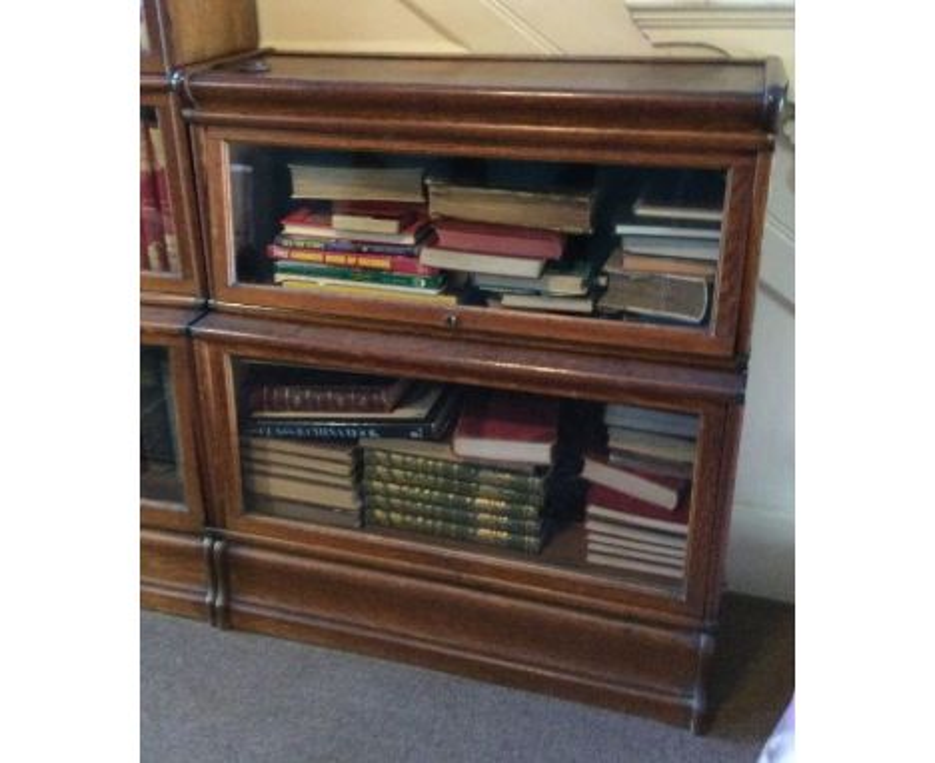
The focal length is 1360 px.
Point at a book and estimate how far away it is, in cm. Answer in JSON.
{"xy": [356, 426], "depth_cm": 203.2}
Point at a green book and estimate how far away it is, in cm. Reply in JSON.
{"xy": [458, 470], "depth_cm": 202.5}
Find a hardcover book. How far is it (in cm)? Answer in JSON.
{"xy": [452, 530], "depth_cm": 204.0}
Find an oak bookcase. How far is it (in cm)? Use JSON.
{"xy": [460, 346], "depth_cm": 188.9}
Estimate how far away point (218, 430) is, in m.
2.043
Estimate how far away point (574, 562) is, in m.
1.984
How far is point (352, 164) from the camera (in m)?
1.896
